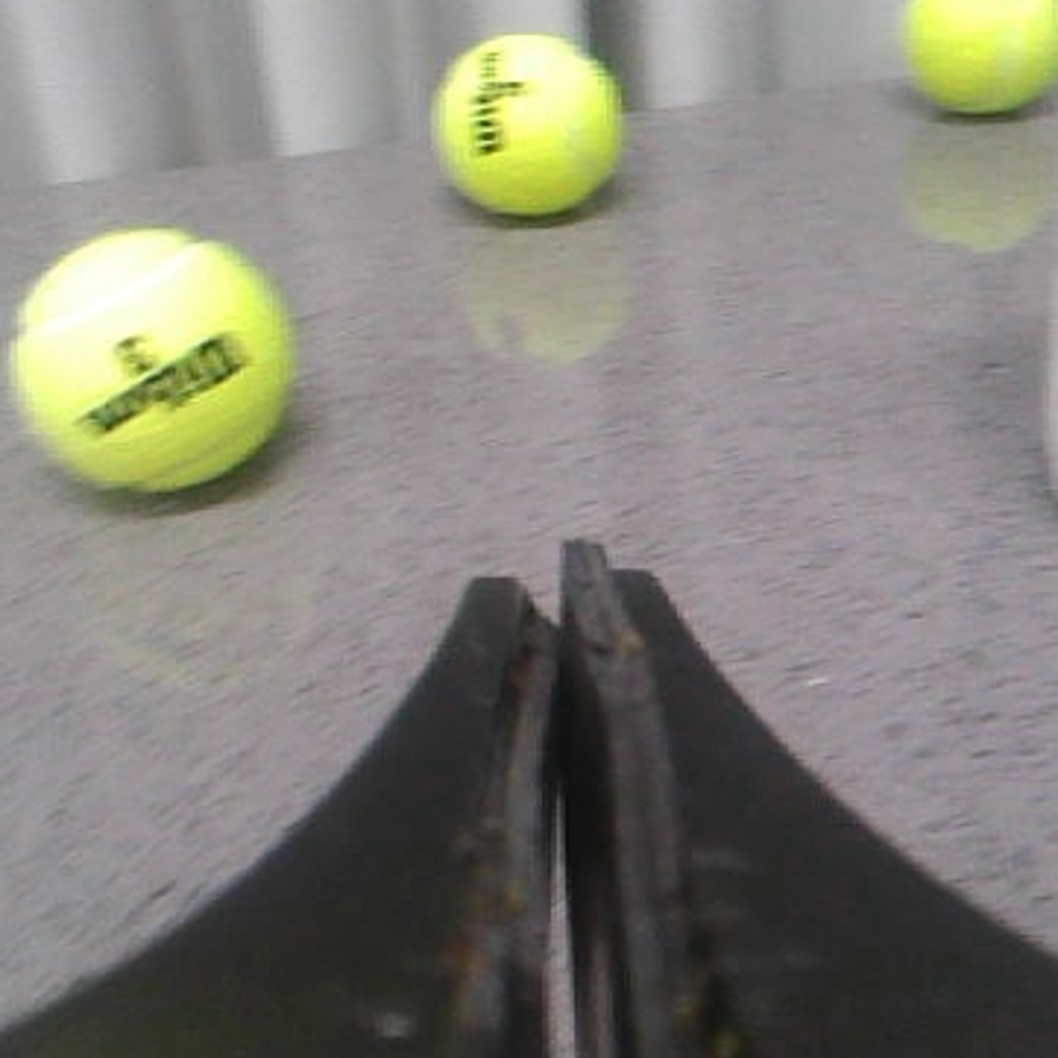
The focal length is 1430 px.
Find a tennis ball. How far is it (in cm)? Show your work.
Pixel: (156, 341)
Opposite edges: (10, 360), (294, 360)
Size in the image = 294 - 10 = 284 px
True size ≈ 7.0 cm
Depth = focal length * true size / size in the image = 1430 * 7.0 / 284 = 35.2 cm
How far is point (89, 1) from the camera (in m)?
0.61
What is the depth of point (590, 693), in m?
0.10
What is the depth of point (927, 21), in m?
0.60
